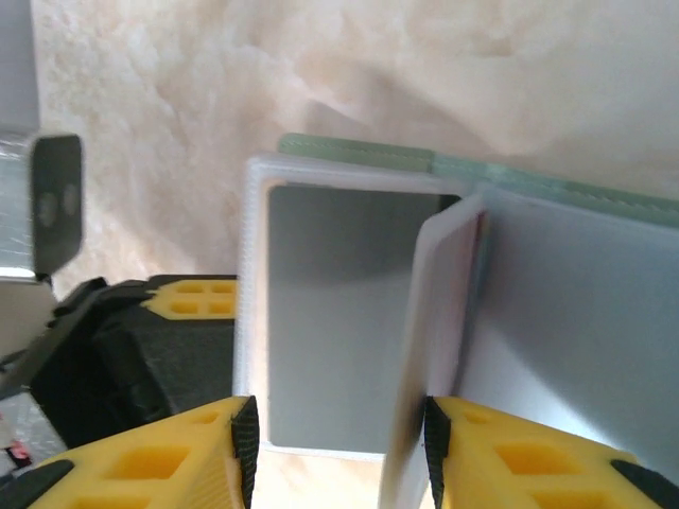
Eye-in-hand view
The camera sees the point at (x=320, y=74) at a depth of 157 mm.
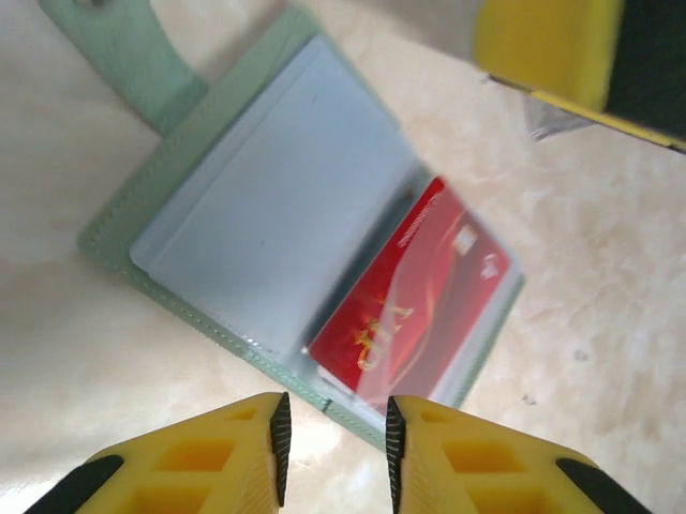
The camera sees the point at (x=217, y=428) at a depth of 72 mm.
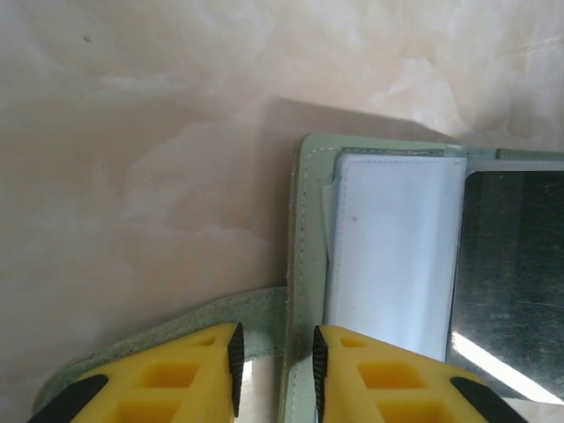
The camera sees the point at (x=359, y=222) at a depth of 101 mm.
